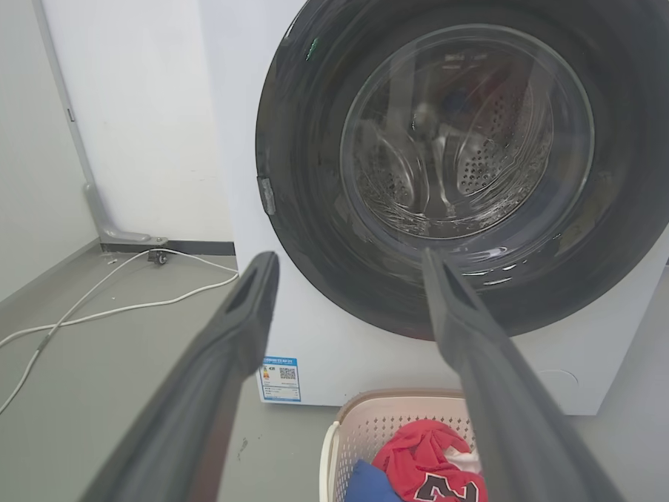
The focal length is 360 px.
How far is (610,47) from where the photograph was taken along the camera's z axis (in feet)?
1.057

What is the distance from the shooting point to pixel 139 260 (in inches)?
49.07

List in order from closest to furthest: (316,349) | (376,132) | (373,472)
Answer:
(376,132) → (373,472) → (316,349)

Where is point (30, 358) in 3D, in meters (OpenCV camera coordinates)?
(-0.691, 0.244, 0.868)

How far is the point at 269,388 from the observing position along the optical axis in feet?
2.187

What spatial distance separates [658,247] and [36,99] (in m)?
1.371

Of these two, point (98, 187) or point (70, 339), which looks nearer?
point (70, 339)

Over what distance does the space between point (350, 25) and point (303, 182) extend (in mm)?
178

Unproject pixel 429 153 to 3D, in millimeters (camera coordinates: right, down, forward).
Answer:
(127, -132, 475)

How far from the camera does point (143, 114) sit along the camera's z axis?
1.052 meters

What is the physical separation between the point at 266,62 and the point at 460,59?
0.720 ft

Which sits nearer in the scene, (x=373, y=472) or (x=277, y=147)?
(x=277, y=147)

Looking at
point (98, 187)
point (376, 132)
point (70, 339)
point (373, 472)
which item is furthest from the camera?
point (98, 187)

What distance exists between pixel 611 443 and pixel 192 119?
1219 millimetres

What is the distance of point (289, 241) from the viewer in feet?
1.568

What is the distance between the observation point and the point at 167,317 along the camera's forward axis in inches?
38.56

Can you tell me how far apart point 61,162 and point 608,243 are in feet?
4.267

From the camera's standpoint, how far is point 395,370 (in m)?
0.606

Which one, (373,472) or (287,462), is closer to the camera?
(373,472)

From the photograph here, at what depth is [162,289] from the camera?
1096 millimetres

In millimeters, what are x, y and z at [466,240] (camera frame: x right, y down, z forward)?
(194, -15, 523)

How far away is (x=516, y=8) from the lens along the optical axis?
1.081 feet

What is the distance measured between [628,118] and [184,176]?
1098 millimetres
